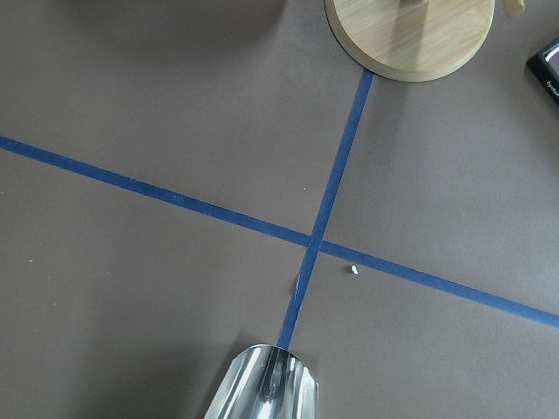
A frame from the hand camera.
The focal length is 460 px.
Q1. Where along the depth axis is pixel 211,36, counting from the camera in mm? A rough figure will do.
A1. 387 millimeters

Q2. Where along the depth axis is pixel 235,405, counting from the camera in mm? A rough figure will do.
A2. 348 millimeters

Q3. Where along the depth axis is pixel 307,168, counting from the camera in mm? A rough figure will do.
A3. 385 millimeters

Q4. Where along the depth axis is pixel 285,412, counting from the camera in mm? A rough figure will do.
A4. 351 millimeters

